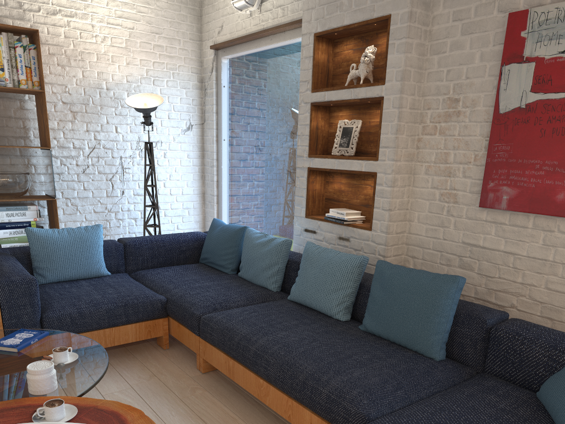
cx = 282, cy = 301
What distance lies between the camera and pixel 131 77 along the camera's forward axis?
4480 millimetres

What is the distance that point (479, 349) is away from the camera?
7.71 feet

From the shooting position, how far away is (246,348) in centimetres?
256

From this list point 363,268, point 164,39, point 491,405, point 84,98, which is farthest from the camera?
point 164,39

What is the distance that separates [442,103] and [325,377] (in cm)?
177

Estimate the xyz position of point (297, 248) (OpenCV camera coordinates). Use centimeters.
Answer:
(12, -42, 379)

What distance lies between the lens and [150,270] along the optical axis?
3.88m

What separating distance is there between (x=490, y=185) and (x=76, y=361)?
2.29 m

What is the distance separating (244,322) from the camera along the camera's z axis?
2784 mm

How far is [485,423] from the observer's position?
1800 millimetres

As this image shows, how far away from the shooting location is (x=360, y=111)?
10.8 ft

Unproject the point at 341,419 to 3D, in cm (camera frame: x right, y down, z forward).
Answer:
(24, 49, 200)

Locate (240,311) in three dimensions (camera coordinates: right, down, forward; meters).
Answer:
(-0.26, 0.06, 2.97)

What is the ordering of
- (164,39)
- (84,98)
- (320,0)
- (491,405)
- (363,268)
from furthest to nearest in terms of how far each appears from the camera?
(164,39)
(84,98)
(320,0)
(363,268)
(491,405)

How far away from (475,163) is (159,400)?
87.2 inches

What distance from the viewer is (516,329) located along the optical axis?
2205mm

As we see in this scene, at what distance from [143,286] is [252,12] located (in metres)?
2.51

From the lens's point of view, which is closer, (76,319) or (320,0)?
(76,319)

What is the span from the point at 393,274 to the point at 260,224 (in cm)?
231

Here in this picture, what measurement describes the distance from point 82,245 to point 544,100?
3010 mm

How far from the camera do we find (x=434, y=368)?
2.27m

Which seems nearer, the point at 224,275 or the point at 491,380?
the point at 491,380

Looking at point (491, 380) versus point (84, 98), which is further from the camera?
point (84, 98)
